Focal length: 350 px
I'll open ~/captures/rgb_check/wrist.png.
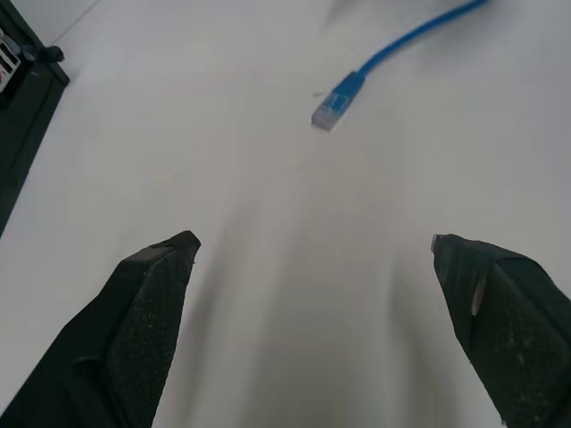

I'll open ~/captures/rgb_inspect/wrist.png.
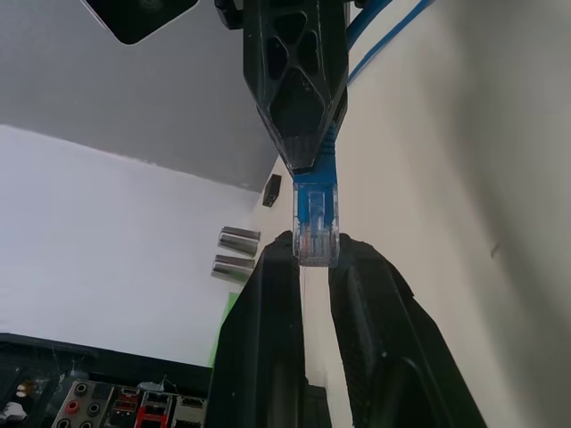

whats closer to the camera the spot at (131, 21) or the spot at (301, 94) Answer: spot at (301, 94)
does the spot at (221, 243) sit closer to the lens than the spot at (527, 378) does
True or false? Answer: false
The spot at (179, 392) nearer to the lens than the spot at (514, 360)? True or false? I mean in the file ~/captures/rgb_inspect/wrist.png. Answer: false
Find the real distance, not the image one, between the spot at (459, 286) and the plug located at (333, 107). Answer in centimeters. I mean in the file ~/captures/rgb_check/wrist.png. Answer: 12.5
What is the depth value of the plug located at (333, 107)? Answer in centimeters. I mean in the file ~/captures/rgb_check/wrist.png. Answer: 18.5
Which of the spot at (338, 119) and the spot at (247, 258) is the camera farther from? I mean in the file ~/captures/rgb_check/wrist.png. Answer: spot at (338, 119)
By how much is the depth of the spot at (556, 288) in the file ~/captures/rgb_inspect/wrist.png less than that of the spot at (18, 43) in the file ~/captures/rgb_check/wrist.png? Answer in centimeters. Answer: 8.7
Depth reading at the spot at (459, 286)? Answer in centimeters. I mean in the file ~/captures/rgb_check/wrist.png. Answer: 8.5
